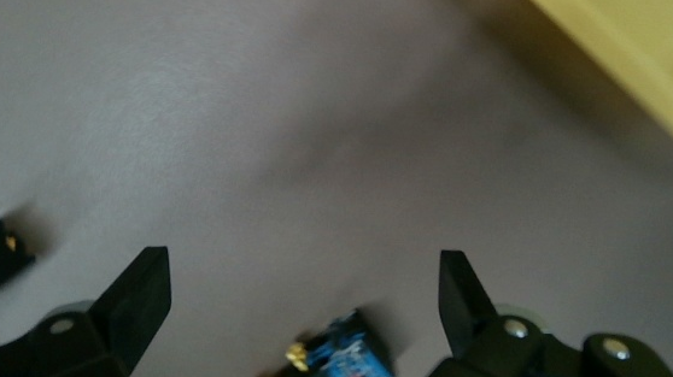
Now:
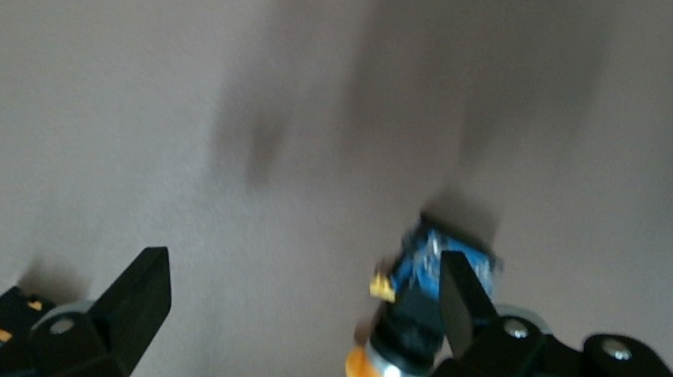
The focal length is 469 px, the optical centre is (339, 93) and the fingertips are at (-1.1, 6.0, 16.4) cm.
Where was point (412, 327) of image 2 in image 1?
out of view
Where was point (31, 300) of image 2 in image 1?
[9, 235]
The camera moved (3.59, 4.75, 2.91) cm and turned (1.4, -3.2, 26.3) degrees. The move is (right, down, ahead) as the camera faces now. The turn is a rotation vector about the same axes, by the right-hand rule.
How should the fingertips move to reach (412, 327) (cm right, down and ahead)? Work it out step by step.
Match in image 1: out of view, so can't triangulate
Depth by eye ≈ 18.6 cm
Right of the camera = (x − centre x) × depth / focal length = (412 − 339) × 18.6 / 469 = 2.9 cm
Down from the camera = (y − centre y) × depth / focal length = (327 − 93) × 18.6 / 469 = 9.3 cm
Offset = (right, down, depth) − fingertips = (2.9, 9.3, 18.6) − (-1.1, 6.0, 16.4) = (4.0, 3.3, 2.2) cm
If I closed now, would that point be between the fingertips? no
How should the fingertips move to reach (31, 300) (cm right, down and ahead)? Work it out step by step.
Match in image 1: (9, 235)
Lens distortion: small
Corrected for the turn = (9, 235) rotated by (-1.4, 3.2, -26.3) degrees = (139, 366)
Parallax in x = 139 − 31 = 108 px
Pixels from centre = 139 − 339 = -200 px
Depth = (focal length × move right − pixels from centre × move ahead) / parallax = (469 × 3.59 − (-200) × 2.91) / 108 = (1683.71 − (-582)) / 108 = 2265.71 / 108 = 21.0 cm
Right of the camera ≈ -14.0 cm
Down from the camera ≈ 9.4 cm
Offset = (right, down, depth) − fingertips = (-14.0, 9.4, 21.0) − (-1.1, 6.0, 16.4) = (-12.9, 3.4, 4.6) cm
If I closed now, would that point be between the fingertips? no
